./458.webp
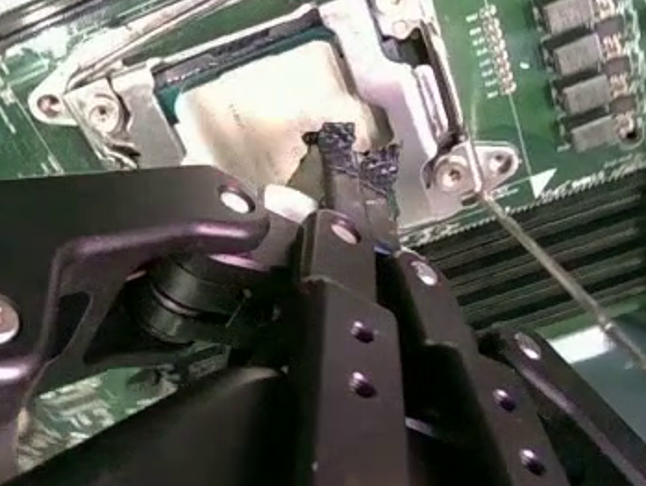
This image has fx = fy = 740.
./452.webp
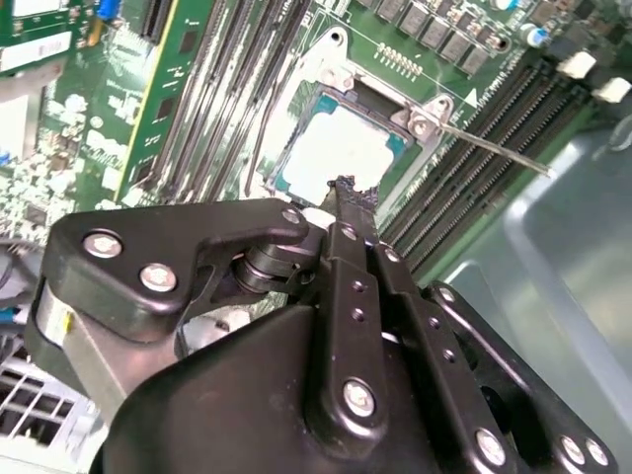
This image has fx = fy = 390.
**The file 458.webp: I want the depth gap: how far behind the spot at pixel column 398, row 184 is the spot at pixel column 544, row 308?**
3.1 centimetres.

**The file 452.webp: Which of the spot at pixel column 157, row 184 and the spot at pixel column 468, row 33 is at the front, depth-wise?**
The spot at pixel column 468, row 33.

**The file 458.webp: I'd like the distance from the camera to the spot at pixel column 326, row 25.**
15.4 centimetres.

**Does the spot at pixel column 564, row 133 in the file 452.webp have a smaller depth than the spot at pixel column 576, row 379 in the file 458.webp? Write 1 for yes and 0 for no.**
0

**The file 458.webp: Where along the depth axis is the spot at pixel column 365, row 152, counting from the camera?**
16.1 centimetres.

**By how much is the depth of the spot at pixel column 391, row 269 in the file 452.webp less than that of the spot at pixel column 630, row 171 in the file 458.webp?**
7.2 centimetres.

